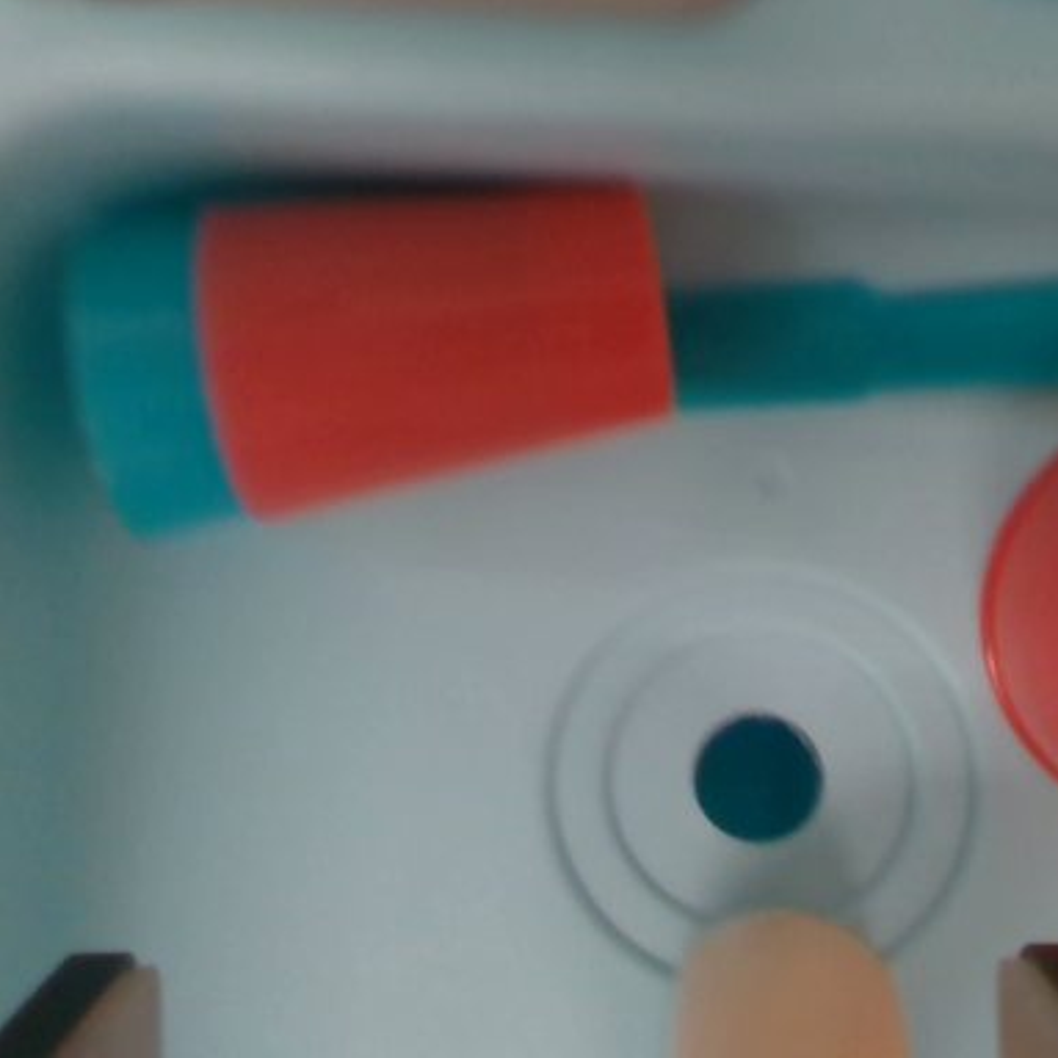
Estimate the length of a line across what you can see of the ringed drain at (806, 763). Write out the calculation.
Real span ≈ 5.9 cm
Edges: (549, 778), (972, 755)
Span in the image = √((972 − 549)² + (778 − 755)²) = 424 px
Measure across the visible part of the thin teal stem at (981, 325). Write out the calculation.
Real span ≈ 1.3 cm
Edges: (980, 286), (985, 386)
Span in the image = √((985 − 980)² + (386 − 286)²) = 100 px
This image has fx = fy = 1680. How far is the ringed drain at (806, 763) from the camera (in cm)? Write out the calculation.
Depth = focal length × real span ÷ span in the image = 1680 × 5.9 ÷ 424 = 23.4 cm
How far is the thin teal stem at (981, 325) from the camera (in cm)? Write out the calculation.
Depth = focal length × real span ÷ span in the image = 1680 × 1.3 ÷ 100 = 21.8 cm
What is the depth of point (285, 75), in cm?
17.4
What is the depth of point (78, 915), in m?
0.231
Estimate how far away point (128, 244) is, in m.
0.199
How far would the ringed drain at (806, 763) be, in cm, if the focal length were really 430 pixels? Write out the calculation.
Depth = focal length × real span ÷ span in the image = 430 × 5.9 ÷ 424 = 6.0 cm
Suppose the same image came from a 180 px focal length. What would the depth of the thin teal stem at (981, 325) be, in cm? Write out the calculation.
Depth = focal length × real span ÷ span in the image = 180 × 1.3 ÷ 100 = 2.3 cm
